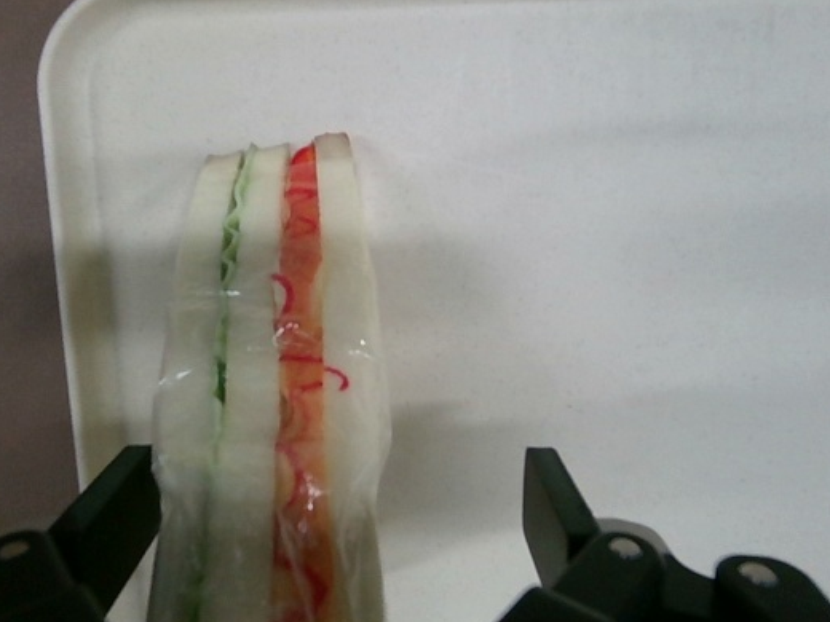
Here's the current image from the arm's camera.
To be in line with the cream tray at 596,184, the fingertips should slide eight centimetres right.
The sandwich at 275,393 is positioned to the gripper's left.
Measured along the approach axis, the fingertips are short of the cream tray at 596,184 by five centimetres.
